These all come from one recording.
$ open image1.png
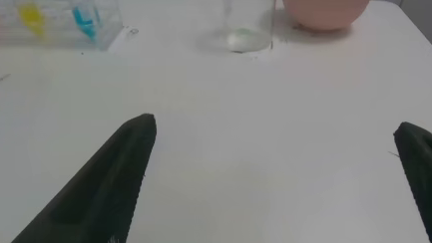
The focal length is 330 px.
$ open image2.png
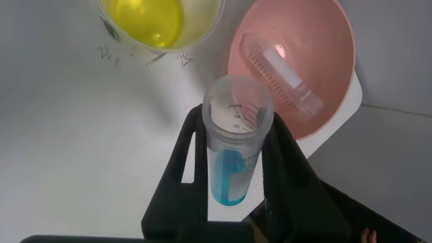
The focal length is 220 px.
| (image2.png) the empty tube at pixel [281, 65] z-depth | 25.1 centimeters |
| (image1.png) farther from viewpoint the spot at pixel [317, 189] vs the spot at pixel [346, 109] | The spot at pixel [346, 109] |
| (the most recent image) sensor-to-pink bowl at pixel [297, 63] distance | 27.4 centimeters |
